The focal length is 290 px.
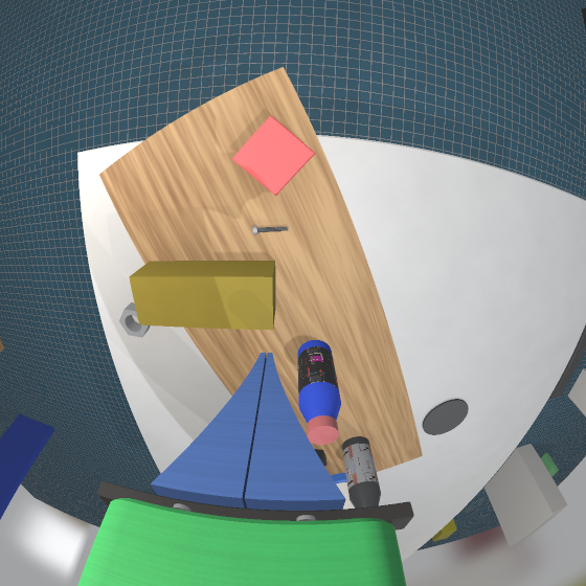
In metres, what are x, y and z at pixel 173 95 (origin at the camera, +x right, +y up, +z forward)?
(-0.460, 0.758, 0.889)

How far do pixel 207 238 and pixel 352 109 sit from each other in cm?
92.3

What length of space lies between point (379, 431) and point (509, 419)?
0.307 metres

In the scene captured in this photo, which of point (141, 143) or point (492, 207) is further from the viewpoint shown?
point (492, 207)

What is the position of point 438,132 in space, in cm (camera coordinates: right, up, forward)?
(57.7, 63.5, 94.4)

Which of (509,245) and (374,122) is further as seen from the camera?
(374,122)

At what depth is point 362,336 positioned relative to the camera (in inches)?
14.40

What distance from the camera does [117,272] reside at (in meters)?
0.330

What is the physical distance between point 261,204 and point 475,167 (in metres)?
0.254

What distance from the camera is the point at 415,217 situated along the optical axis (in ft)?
0.996

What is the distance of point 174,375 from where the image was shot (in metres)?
0.395

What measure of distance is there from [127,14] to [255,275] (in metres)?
1.411

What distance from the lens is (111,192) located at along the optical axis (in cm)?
28.8

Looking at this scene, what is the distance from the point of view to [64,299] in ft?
4.075

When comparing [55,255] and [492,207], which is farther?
[55,255]

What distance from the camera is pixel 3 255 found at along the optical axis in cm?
112.8

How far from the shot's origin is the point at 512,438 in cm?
49.4
